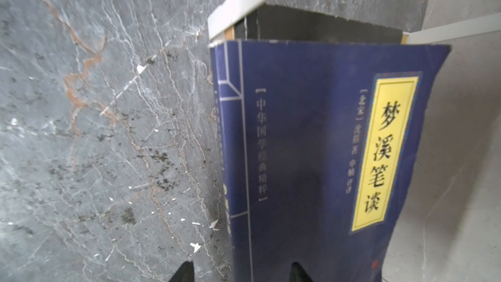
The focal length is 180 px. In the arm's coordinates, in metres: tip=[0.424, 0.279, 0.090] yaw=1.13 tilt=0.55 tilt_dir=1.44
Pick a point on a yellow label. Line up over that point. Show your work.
Yellow label: at (385, 154)
Where the gripper would land: (193, 203)
Offset right in the picture ≈ 0.101 m
Offset up in the picture ≈ 0.048 m
Picture right, in the arm's axes = (cos(yaw), sin(yaw)) = (cos(1.13), sin(1.13)) = (0.427, 0.904)
Picture up, in the arm's axes = (-sin(yaw), cos(yaw)) = (-0.904, 0.427)
Move = offset right × picture right + offset up × picture up = 0.101 × (0.427, 0.904) + 0.048 × (-0.904, 0.427) = (0.000, 0.112) m
New position = tip + move = (0.424, 0.279) + (0.000, 0.112) = (0.424, 0.391) m
Length of the move = √(0.000² + 0.112²) = 0.112 m
Lined up before the move (within 0.02 m)? 0.112 ≥ 0.02, so no
